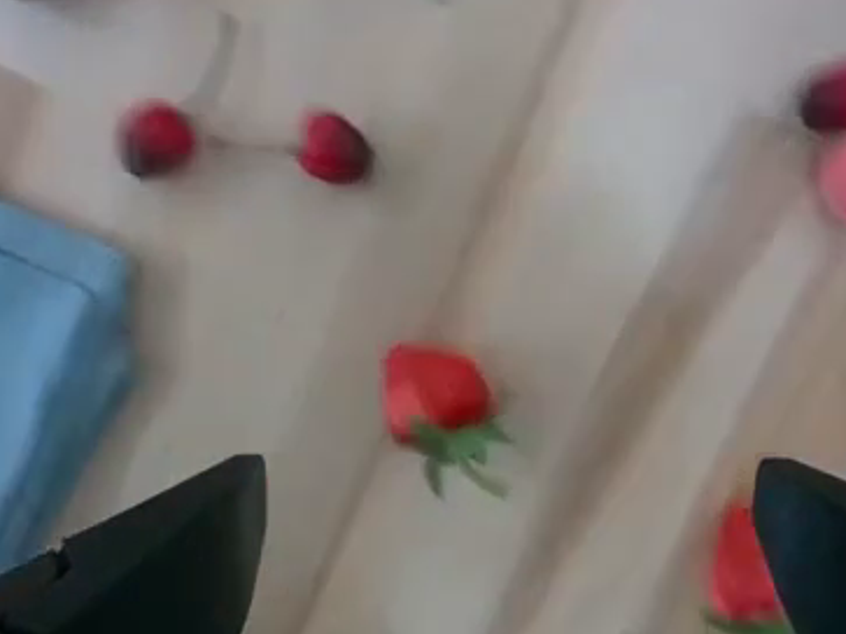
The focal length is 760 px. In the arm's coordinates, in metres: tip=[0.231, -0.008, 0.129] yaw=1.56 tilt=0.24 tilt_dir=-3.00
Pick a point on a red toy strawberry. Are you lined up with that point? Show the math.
Red toy strawberry: pixel (434, 388)
Spot straight below the gripper: (494, 370)
Offset right in the image: about -0.018 m
Offset up in the image: about -0.002 m
Image right, in the arm's axes = (cos(yaw), sin(yaw)) = (cos(1.56), sin(1.56)) = (0.011, 1.000)
Image up, in the arm's axes = (-sin(yaw), cos(yaw)) = (-1.000, 0.011)
Move = offset right * image right + offset up * image up = -0.018 * (0.011, 1.000) + (-0.002) * (-1.000, 0.011) = (0.002, -0.018) m
Goal = tip + move = (0.231, -0.008) + (0.002, -0.018) = (0.233, -0.026) m
Length of the move = sqrt(0.002^2 + (-0.018)^2) = 0.018 m
Lined up (within 0.02 m)? 0.018 < 0.02, so yes
